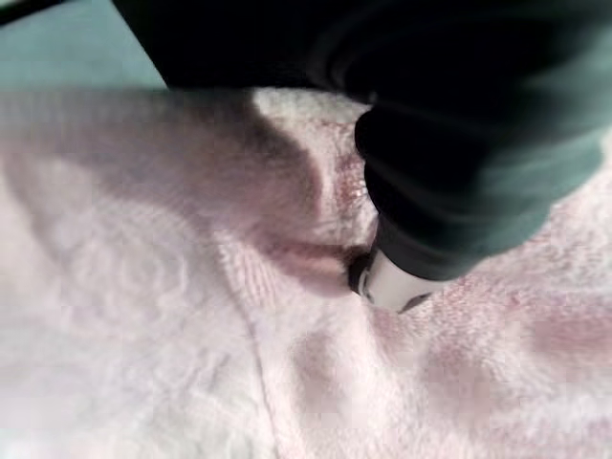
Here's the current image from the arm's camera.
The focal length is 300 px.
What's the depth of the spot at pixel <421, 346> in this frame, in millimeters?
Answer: about 122mm
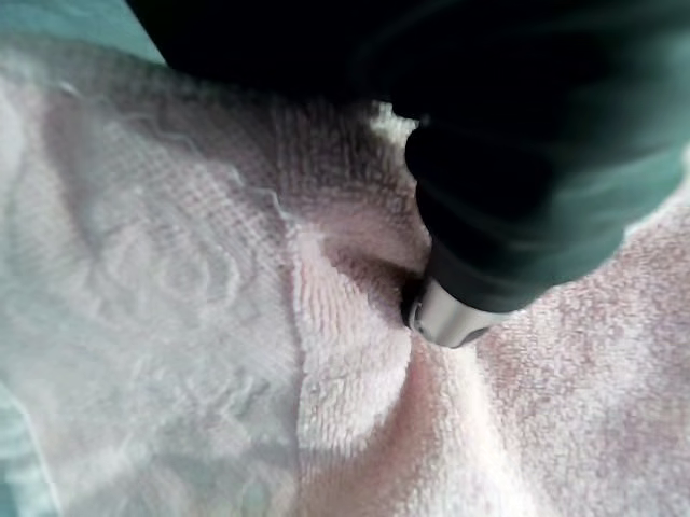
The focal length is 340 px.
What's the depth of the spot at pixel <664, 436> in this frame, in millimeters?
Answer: about 107mm
